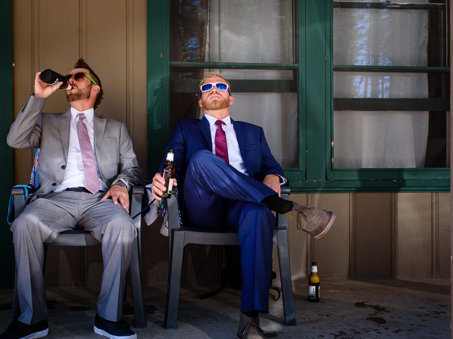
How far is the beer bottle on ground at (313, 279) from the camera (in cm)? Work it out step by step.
Edge pixels: (314, 261), (313, 301)
True size ≈ 25.1 cm
Size in pixels = sqrt((314 - 313)^2 + (301 - 261)^2) = 40 px
Focal length ≈ 440 px
Depth = focal length * true size / size in pixels = 440 * 25.1 / 40 = 276.1 cm
